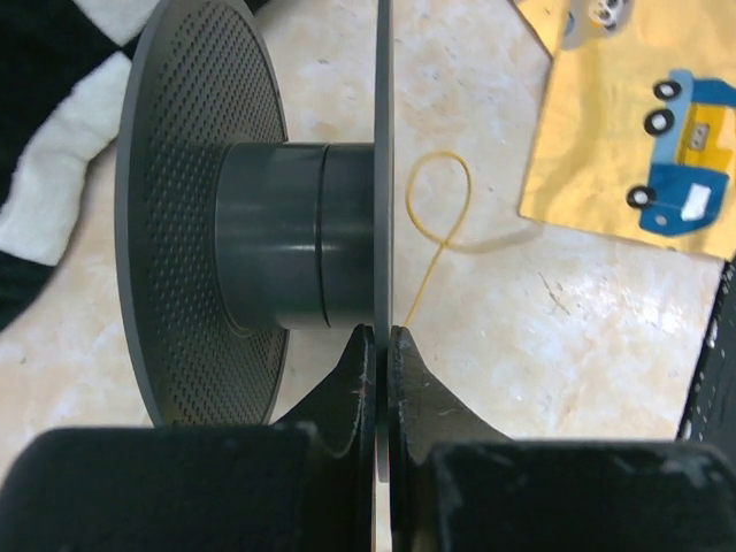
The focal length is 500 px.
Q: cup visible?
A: no
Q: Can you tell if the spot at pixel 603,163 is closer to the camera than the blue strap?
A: not in the image
